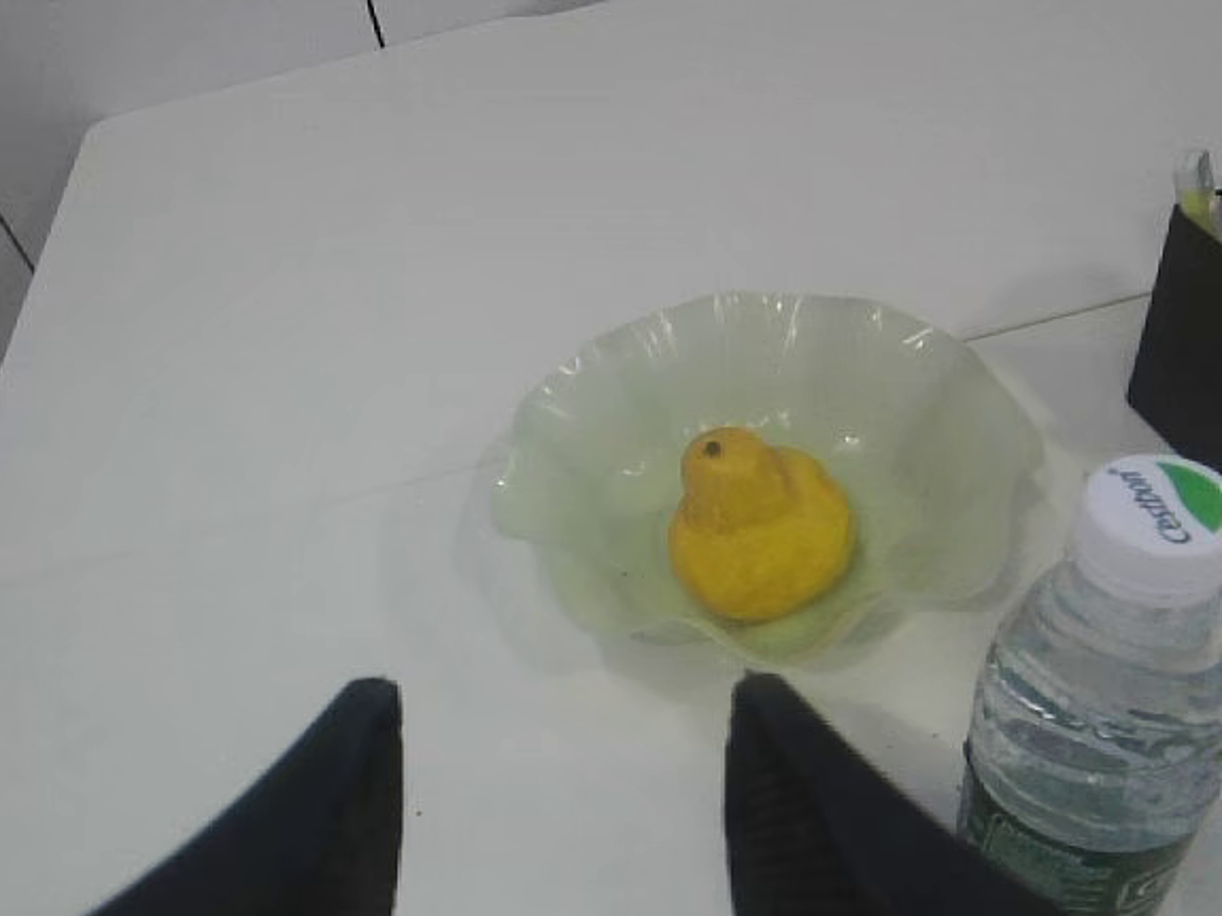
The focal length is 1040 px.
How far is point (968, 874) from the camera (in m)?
0.08
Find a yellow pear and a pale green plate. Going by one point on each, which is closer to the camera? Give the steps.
Yellow pear: pixel (761, 530), depth ≈ 39.9 cm
Pale green plate: pixel (851, 381), depth ≈ 49.4 cm
Depths: 39.9 < 49.4
Closer: yellow pear
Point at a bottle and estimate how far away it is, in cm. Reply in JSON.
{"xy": [1091, 781], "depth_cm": 25.8}
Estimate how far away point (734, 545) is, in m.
0.40
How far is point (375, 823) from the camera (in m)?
0.10
